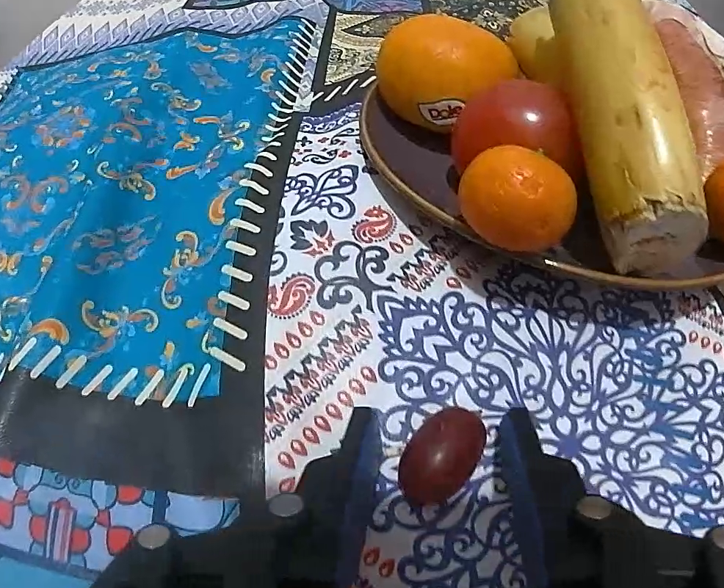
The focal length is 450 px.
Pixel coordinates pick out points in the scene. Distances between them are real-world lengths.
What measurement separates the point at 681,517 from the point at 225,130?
0.24 metres

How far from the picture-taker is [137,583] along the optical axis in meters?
0.06

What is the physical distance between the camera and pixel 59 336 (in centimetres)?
13.0

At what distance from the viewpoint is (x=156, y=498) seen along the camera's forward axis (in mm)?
111

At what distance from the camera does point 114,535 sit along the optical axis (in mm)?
100

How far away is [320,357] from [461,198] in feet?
0.20

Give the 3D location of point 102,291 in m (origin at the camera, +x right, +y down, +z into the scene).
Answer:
(-0.097, -0.002, 0.147)

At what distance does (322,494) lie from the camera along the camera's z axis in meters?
0.09

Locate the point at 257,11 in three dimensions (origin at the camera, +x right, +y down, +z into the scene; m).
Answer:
(-0.086, -0.205, 0.280)

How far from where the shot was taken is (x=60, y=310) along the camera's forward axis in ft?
0.44

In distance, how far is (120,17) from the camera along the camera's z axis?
281 mm

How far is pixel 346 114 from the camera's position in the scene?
0.20 m

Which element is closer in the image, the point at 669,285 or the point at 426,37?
the point at 669,285

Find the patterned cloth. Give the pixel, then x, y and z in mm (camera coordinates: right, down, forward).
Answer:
(75, 186), at (-127, -46, 165)

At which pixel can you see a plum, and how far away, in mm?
[440,454], 107 mm

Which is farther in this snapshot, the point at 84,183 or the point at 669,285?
the point at 84,183

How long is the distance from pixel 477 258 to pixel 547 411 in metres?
0.06

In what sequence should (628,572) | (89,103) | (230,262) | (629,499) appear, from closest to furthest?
1. (628,572)
2. (629,499)
3. (230,262)
4. (89,103)

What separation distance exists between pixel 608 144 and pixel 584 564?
0.10m
